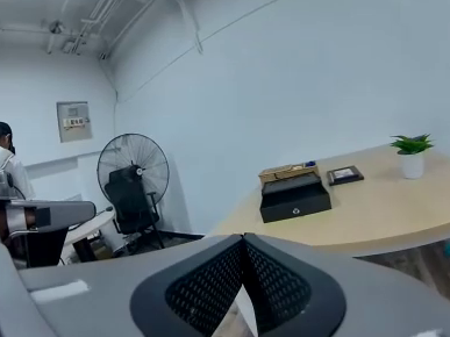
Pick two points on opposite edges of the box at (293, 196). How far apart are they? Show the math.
Actual size ≈ 24.5 cm
Edges: (262, 204), (324, 190)
Apparent size = √((324 − 262)² + (204 − 190)²) = 64 px
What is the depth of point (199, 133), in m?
1.744
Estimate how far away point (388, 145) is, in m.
1.007
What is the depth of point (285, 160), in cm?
140.8
